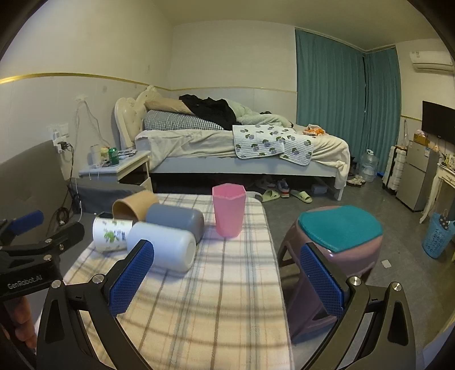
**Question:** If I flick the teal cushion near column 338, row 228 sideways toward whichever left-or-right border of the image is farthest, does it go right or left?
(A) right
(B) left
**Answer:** (B)

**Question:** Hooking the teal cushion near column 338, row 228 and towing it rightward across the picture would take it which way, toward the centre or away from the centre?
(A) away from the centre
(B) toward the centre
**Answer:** (A)

